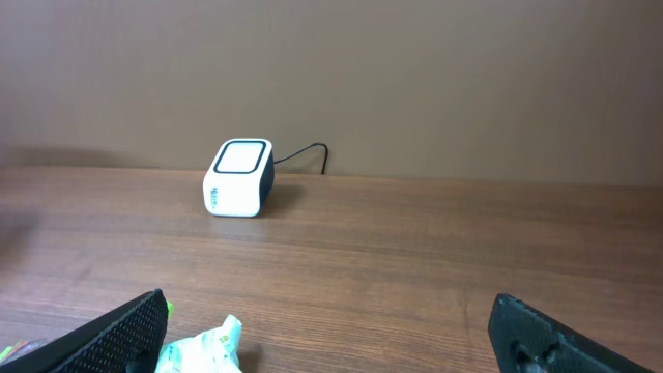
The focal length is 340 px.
[request] How far do the arm's fingertips sit from the white barcode scanner in millimetres? A rough figure will do. Return JSON.
[reply] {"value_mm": 420}
